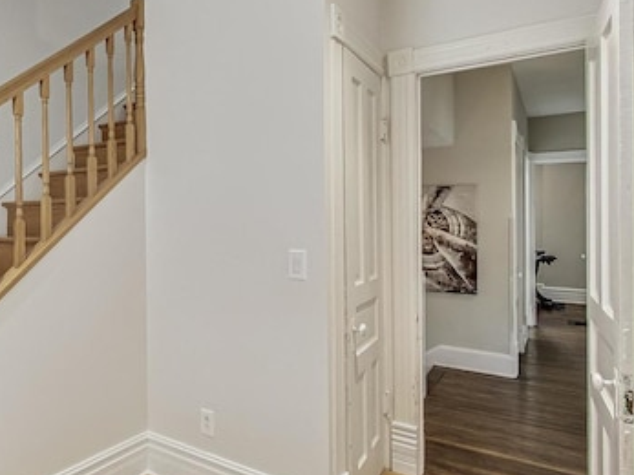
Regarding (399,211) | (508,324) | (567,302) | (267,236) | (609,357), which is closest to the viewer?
(609,357)

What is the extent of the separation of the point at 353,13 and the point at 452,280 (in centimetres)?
324

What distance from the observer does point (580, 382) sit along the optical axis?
489 centimetres

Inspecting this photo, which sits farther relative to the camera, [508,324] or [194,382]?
[508,324]

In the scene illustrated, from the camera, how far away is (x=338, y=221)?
7.27ft

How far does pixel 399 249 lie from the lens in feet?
9.44

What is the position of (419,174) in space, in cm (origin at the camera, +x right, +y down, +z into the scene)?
(50, -33, 288)

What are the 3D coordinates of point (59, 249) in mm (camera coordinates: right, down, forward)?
(-1154, 53, 2124)

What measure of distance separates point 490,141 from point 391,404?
297 centimetres

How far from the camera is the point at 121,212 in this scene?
97.2 inches

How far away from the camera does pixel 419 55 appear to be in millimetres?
2797

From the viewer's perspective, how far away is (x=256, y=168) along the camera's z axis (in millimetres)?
2295

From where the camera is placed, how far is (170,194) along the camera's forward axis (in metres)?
2.55

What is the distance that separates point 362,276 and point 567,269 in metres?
8.12

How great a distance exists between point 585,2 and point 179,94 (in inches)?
71.7

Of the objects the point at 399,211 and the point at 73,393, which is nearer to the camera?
the point at 73,393

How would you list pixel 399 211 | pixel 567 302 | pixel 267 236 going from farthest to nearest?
pixel 567 302
pixel 399 211
pixel 267 236

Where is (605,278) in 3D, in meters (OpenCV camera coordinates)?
(0.94, 0.14, 1.99)

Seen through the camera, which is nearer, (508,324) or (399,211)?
(399,211)

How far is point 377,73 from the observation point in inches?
108

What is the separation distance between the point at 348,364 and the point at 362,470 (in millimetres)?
584

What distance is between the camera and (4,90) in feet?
6.20

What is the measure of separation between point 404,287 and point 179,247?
3.96ft
